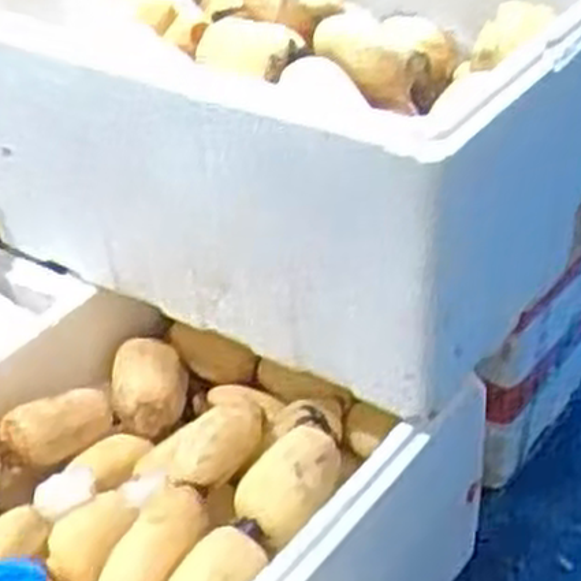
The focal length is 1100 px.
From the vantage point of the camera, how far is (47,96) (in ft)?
3.69

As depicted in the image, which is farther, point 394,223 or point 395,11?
point 395,11

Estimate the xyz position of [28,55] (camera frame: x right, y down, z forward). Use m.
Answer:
(-0.268, -0.241, 1.113)

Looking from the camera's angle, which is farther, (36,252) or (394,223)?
(36,252)

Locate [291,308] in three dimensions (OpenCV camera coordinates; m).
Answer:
(0.001, 0.018, 1.094)

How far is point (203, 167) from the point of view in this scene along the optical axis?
1.05 meters

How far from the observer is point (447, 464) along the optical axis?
108.8cm

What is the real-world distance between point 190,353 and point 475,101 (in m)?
0.48

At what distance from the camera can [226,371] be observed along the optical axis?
4.017ft

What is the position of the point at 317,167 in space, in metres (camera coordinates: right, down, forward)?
(0.023, -0.106, 0.956)

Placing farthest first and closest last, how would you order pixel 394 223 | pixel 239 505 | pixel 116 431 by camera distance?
pixel 116 431, pixel 239 505, pixel 394 223

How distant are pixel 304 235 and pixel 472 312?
0.587ft

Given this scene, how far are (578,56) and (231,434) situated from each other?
48.4 cm

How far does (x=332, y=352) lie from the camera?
1083mm

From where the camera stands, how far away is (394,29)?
1.22 meters

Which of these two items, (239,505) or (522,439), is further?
(522,439)

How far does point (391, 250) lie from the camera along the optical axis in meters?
0.99

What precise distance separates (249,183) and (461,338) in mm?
245

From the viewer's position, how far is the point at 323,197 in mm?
984

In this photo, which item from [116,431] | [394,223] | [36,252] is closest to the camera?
[394,223]

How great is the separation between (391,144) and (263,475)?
0.34 meters

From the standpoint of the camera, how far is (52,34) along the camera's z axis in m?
1.09

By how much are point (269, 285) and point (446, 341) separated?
18.8 cm
